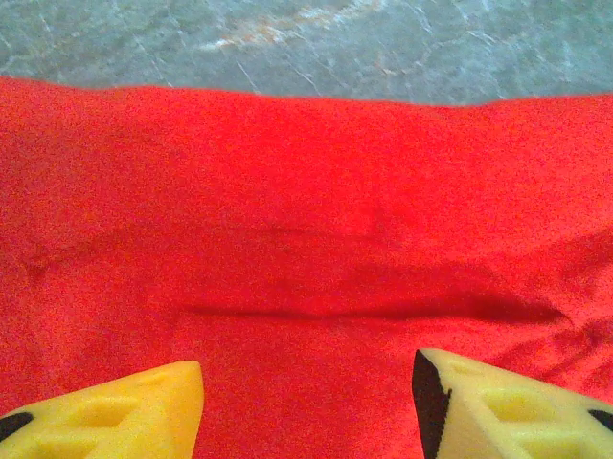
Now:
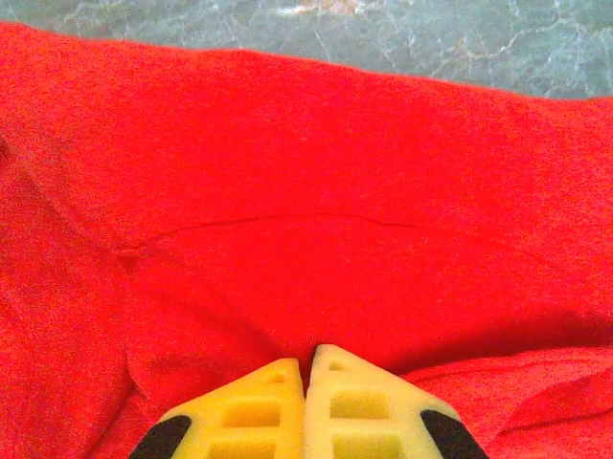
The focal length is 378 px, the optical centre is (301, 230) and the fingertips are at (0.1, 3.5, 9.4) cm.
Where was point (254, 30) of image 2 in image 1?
[180, 66]
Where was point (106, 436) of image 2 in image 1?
out of view
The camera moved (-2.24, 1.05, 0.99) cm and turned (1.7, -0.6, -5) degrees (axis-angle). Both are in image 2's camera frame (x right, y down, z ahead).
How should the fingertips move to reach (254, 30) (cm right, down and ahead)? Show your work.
Same point in image 1: (180, 66)
Lens distortion: small
With the camera's turn undone = (180, 66) rotated by (-1.7, 0.6, 5) degrees = (200, 70)
Parallax in x = 200 - 254 = -54 px
Pixels from centre = 200 - 301 = -101 px
Depth = (focal length * move right - pixels from centre * move ahead) / parallax = (378 * (-2.24) - (-101) * 0.99) / (-54) = (-846.72 - (-99.99)) / (-54) = -746.73 / (-54) = 13.8 cm
Right of the camera = (x - centre x) * depth / focal length = (254 - 301) * 13.8 / 378 = -1.7 cm
Down from the camera = (y - centre y) * depth / focal length = (30 - 230) * 13.8 / 378 = -7.3 cm
Offset = (right, down, depth) - fingertips = (-1.7, -7.3, 13.8) - (0.1, 3.5, 9.4) = (-1.8, -10.8, 4.4) cm
Would closing now pinch that exact spot? no
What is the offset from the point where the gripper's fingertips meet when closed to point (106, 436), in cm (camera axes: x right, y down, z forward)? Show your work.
Same point in image 1: out of view, so can't triangulate
Estimated depth ~ 12.4 cm
Right of the camera ~ -6.5 cm
Down from the camera ~ 6.9 cm
Offset = (right, down, depth) - fingertips = (-6.5, 6.9, 12.4) - (0.1, 3.5, 9.4) = (-6.6, 3.4, 3.0) cm
Would closing now pinch that exact spot? no
